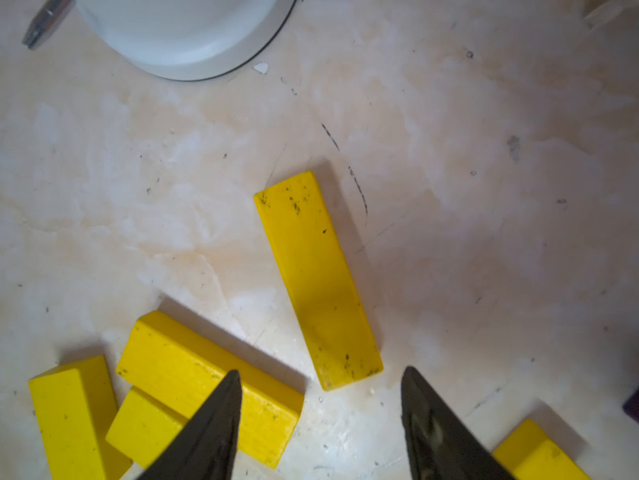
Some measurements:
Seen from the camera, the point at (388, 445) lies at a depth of 13.7 centimetres.
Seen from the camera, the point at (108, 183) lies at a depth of 14.4 centimetres.
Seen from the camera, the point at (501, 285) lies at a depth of 13.2 centimetres.
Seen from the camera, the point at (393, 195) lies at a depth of 13.5 centimetres.
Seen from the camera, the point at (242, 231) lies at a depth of 14.0 centimetres.
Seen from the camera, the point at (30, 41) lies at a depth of 14.5 centimetres.
